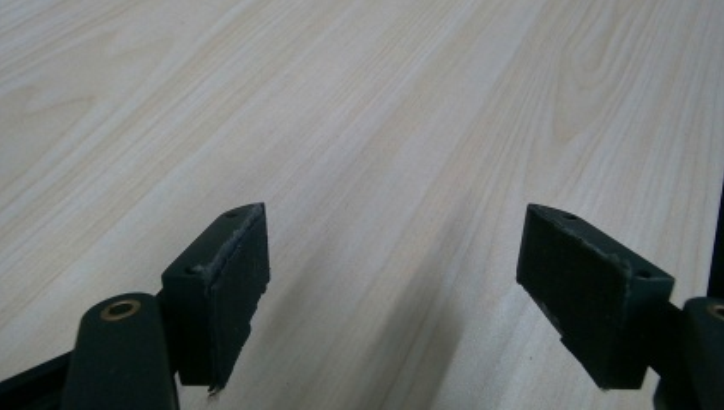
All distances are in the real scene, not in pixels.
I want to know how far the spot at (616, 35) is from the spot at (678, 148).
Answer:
7.2 centimeters.
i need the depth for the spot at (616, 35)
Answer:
19.7 centimeters.
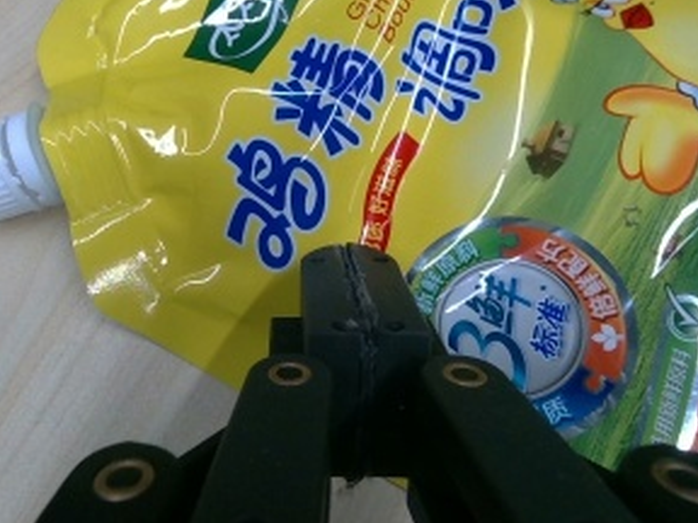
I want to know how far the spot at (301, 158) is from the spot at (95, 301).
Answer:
5.4 centimeters.
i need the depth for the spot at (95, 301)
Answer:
11.0 centimeters.
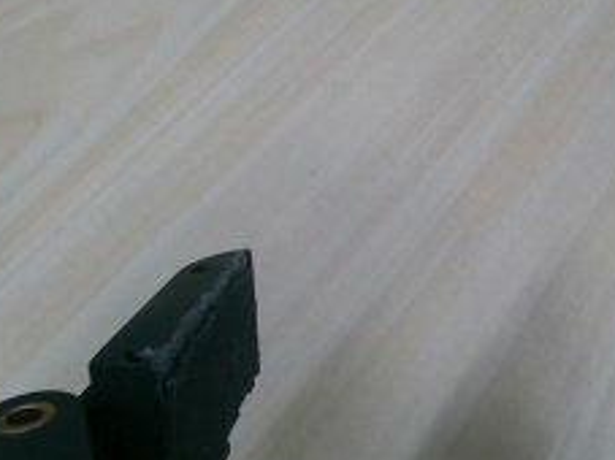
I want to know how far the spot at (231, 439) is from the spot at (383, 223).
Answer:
6.1 centimeters.
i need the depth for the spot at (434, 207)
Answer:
14.8 centimeters.
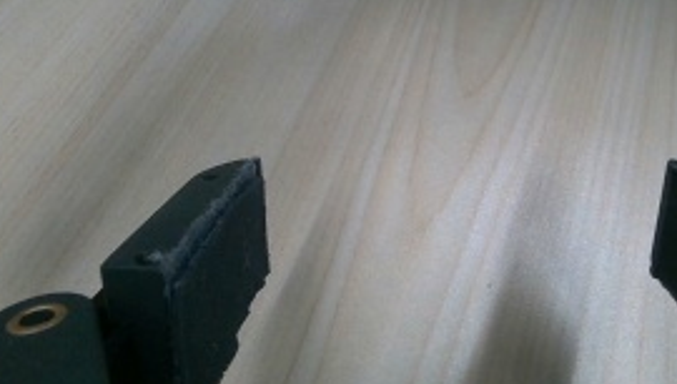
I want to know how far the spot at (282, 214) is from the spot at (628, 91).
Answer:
10.3 centimeters.
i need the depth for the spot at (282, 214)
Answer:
13.0 centimeters.
